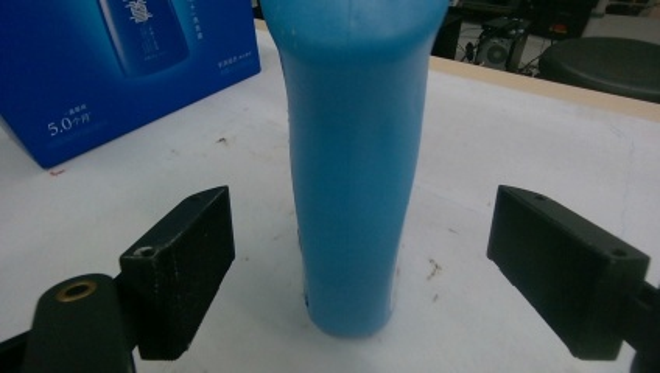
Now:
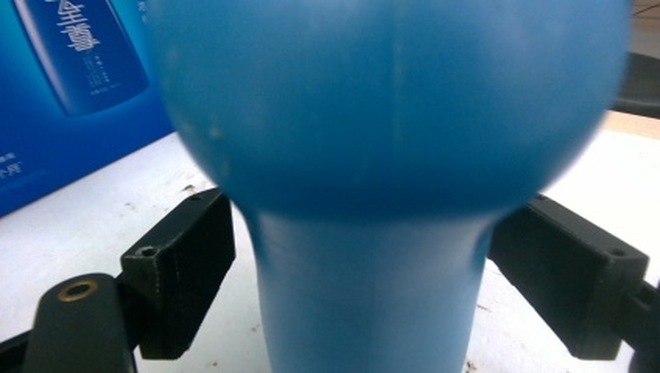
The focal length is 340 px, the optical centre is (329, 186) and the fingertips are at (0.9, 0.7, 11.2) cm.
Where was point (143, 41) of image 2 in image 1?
[187, 15]
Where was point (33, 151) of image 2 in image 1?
[99, 105]
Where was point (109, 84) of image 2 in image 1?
[158, 52]
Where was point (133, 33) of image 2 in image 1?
[178, 8]
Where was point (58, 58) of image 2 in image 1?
[122, 28]
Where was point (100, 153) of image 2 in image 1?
[149, 109]
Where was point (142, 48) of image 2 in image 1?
[185, 22]
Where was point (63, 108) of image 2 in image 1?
[123, 70]
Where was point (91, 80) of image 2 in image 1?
[145, 47]
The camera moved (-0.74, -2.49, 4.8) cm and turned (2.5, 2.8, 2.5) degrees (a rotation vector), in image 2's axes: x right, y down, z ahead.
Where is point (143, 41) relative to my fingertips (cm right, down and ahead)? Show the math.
Match in image 1: (187, 15)
Lens distortion: small
Corrected for the turn = (187, 15) rotated by (-2.5, -2.8, -2.5) degrees = (163, 36)
Disparity in x = 163 - 143 = 20 px
Pixels from centre = 163 - 329 = -166 px
Depth = (focal length * move right - pixels from centre * move ahead) / disparity = (340 * (-0.74) - (-166) * 4.8) / 20 = (-251.6 - (-796.8)) / 20 = 545.2 / 20 = 27.3 cm
Right of the camera ≈ -15.1 cm
Down from the camera ≈ -11.8 cm
Offset = (right, down, depth) - fingertips = (-15.1, -11.8, 27.3) - (0.9, 0.7, 11.2) = (-16.0, -12.5, 16.1) cm
Between the fingers? no
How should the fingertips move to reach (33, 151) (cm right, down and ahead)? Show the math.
Match in image 1: (99, 105)
Lens distortion: small
Corrected for the turn = (99, 105) rotated by (-2.5, -2.8, -2.5) degrees = (73, 129)
Disparity in x = 73 - 33 = 40 px
Pixels from centre = 73 - 329 = -256 px
Depth = (focal length * move right - pixels from centre * move ahead) / disparity = (340 * (-0.74) - (-256) * 4.8) / 40 = (-251.6 - (-1228.8)) / 40 = 977.2 / 40 = 24.4 cm
Right of the camera ≈ -21.5 cm
Down from the camera ≈ -2.5 cm
Offset = (right, down, depth) - fingertips = (-21.5, -2.5, 24.4) - (0.9, 0.7, 11.2) = (-22.4, -3.2, 13.2) cm
Between the fingers? no
